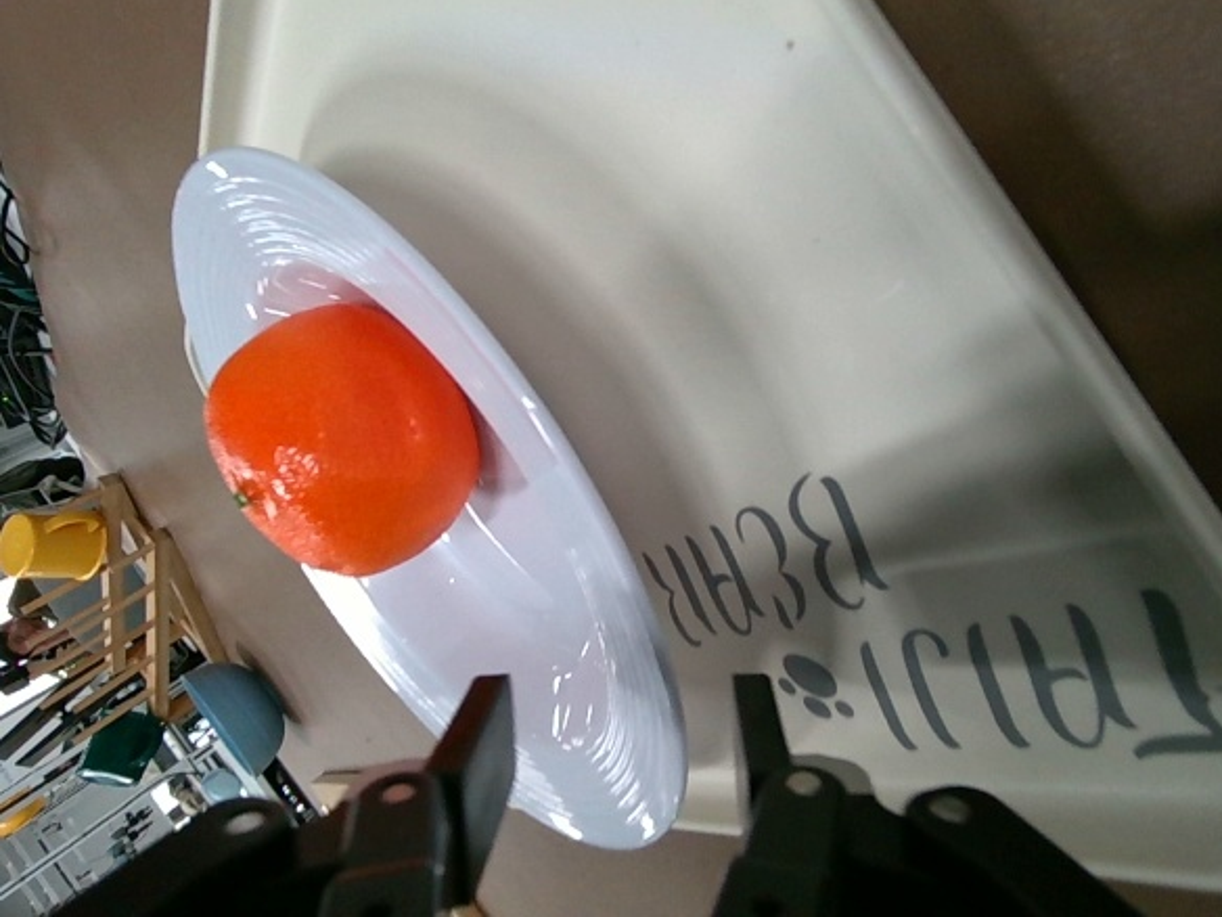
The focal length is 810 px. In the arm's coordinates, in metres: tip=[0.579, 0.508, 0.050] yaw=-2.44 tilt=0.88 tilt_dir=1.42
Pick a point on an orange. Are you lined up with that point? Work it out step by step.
Orange: pixel (337, 423)
Where the gripper would land if it went straight down: (651, 683)
Error right in the picture ≈ -0.098 m
Error up in the picture ≈ 0.025 m
Picture right, in the arm's axes = (cos(yaw), sin(yaw)) = (cos(-2.44), sin(-2.44)) = (-0.764, -0.645)
Picture up, in the arm's axes = (-sin(yaw), cos(yaw)) = (0.645, -0.764)
Move = error right * picture right + error up * picture up = -0.098 * (-0.764, -0.645) + 0.025 * (0.645, -0.764) = (0.091, 0.044) m
New position = tip + move = (0.579, 0.508) + (0.091, 0.044) = (0.670, 0.552) m
Length of the move = sqrt(0.091^2 + 0.044^2) = 0.101 m
Lined up (within 0.02 m)? 0.101 >= 0.02, so no
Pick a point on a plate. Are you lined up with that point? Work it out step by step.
Plate: pixel (528, 591)
Where the gripper would land if it went straight down: (651, 683)
Error right in the picture ≈ -0.086 m
Error up in the picture ≈ -0.061 m, after correcting for the viewing angle (in raw pixels, the point is above the landing spot)
Picture right, in the arm's axes = (cos(yaw), sin(yaw)) = (cos(-2.44), sin(-2.44)) = (-0.764, -0.645)
Picture up, in the arm's axes = (-sin(yaw), cos(yaw)) = (0.645, -0.764)
Move = error right * picture right + error up * picture up = -0.086 * (-0.764, -0.645) + (-0.061) * (0.645, -0.764) = (0.026, 0.102) m
New position = tip + move = (0.579, 0.508) + (0.026, 0.102) = (0.605, 0.610) m
Length of the move = sqrt(0.026^2 + 0.102^2) = 0.105 m
Lined up (within 0.02 m)? 0.105 >= 0.02, so no
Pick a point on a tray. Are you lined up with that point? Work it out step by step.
Tray: pixel (894, 493)
Where the gripper would land if it went straight down: (651, 683)
Error right in the picture ≈ 0.028 m
Error up in the picture ≈ 0.046 m
Picture right, in the arm's axes = (cos(yaw), sin(yaw)) = (cos(-2.44), sin(-2.44)) = (-0.764, -0.645)
Picture up, in the arm's axes = (-sin(yaw), cos(yaw)) = (0.645, -0.764)
Move = error right * picture right + error up * picture up = 0.028 * (-0.764, -0.645) + 0.046 * (0.645, -0.764) = (0.008, -0.053) m
New position = tip + move = (0.579, 0.508) + (0.008, -0.053) = (0.587, 0.455) m
Length of the move = sqrt(0.008^2 + (-0.053)^2) = 0.054 m
Lined up (within 0.02 m)? 0.054 >= 0.02, so no
